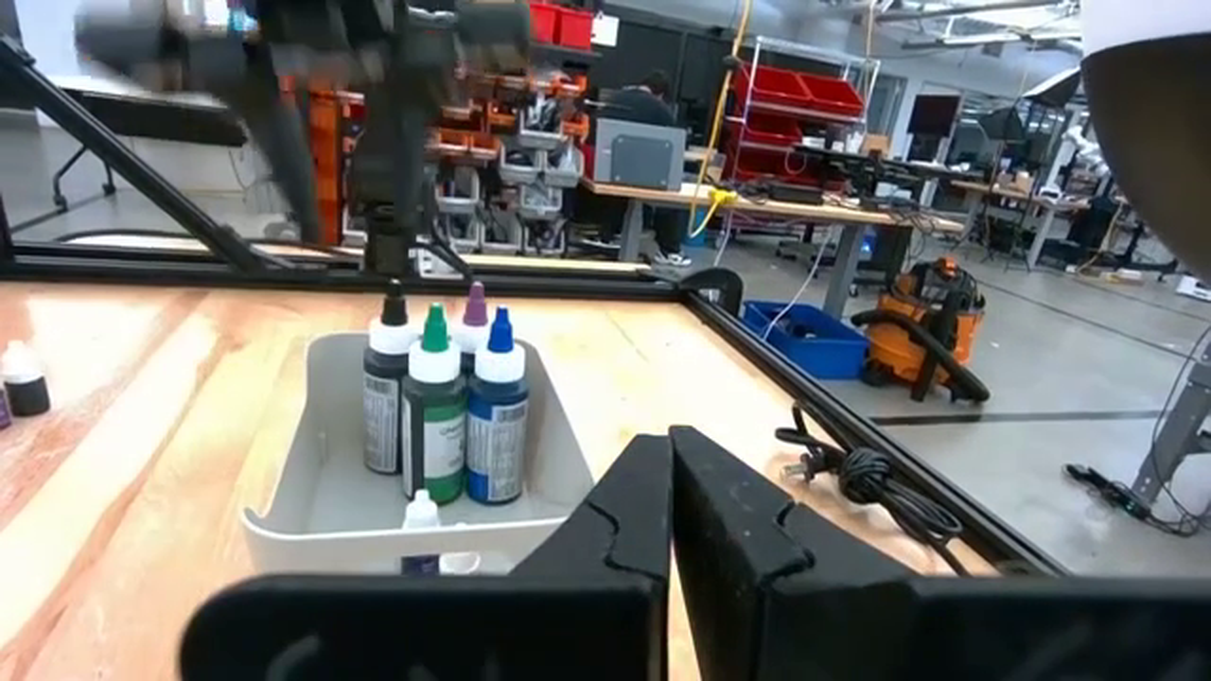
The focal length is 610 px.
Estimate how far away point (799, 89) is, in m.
3.630
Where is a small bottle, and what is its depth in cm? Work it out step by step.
Position in the image: (498, 396)
Edge pixels: (497, 313), (497, 504)
Apparent size = 504 - 313 = 191 px
Real size ≈ 11.5 cm
Distance = focal length · real size / apparent size = 610 · 11.5 / 191 = 36.7 cm
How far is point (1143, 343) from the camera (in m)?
3.898
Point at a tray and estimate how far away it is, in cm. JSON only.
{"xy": [326, 507], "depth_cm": 34.5}
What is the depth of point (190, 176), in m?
2.783
